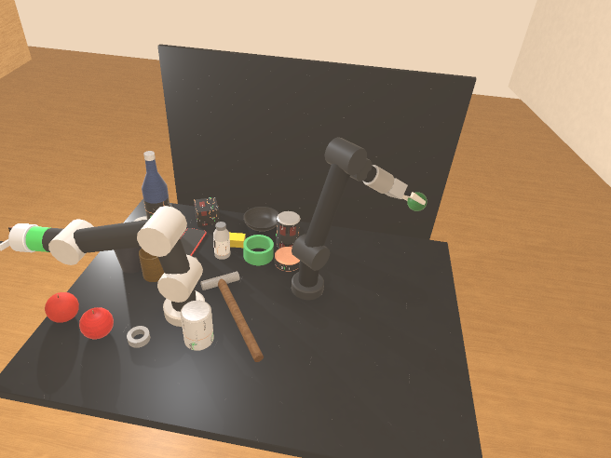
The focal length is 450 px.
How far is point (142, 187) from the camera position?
1.351 m

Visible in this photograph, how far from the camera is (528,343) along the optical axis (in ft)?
7.931

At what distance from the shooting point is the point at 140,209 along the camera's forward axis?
158.7cm

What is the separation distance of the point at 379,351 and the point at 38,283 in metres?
2.173

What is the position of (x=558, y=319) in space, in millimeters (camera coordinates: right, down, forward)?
(1418, 509, 2566)

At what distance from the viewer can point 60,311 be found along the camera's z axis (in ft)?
3.699

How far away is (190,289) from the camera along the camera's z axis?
111.6cm

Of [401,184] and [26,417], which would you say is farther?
[26,417]

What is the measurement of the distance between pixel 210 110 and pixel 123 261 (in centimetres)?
71.8

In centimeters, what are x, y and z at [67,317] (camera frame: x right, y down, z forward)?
(-60.9, 22.7, 114.4)

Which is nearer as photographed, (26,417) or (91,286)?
(91,286)

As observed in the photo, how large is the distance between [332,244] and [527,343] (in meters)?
1.521

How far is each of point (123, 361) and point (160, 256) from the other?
0.916 ft

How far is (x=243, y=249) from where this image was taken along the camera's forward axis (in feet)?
4.610

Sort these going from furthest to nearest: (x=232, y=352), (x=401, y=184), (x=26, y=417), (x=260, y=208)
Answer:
(x=26, y=417)
(x=260, y=208)
(x=401, y=184)
(x=232, y=352)

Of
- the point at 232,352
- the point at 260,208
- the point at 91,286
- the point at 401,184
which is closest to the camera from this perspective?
the point at 232,352

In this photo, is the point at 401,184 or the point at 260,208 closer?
the point at 401,184

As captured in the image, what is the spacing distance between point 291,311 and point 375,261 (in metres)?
0.352

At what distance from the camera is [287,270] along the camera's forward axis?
1375 mm

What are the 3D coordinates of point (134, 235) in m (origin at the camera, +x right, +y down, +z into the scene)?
(-0.404, 0.014, 1.058)

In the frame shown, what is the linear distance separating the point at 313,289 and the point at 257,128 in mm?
755

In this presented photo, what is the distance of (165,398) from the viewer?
3.344 ft

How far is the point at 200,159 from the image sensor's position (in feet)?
6.117
